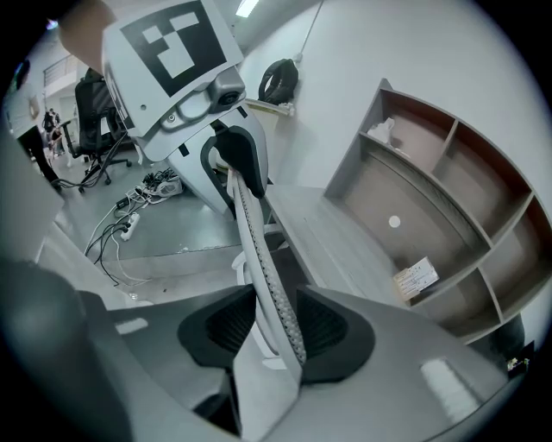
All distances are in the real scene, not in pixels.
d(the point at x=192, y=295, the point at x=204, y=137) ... 99.1 centimeters
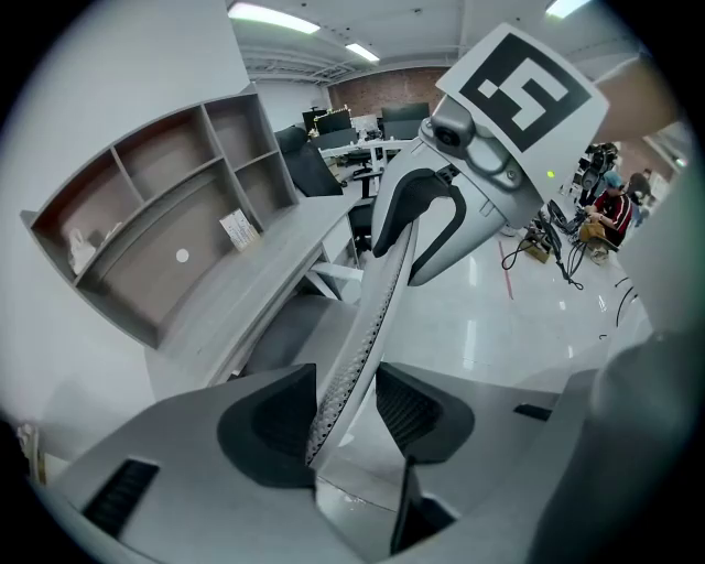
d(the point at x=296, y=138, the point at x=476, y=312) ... 170.8 centimeters
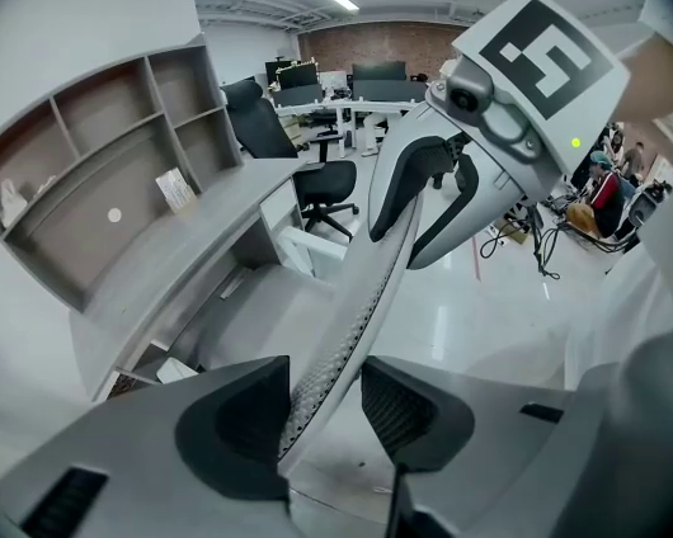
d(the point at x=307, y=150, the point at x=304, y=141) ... 34.2 centimeters
